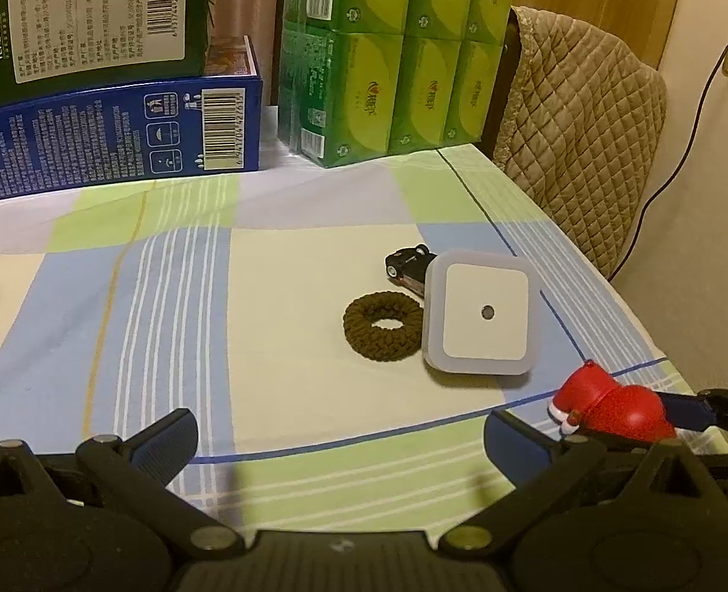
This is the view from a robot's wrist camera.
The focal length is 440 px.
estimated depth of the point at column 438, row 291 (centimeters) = 22.3
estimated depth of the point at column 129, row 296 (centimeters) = 24.1
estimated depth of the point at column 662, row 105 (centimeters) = 62.1
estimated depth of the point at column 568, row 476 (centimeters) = 7.5
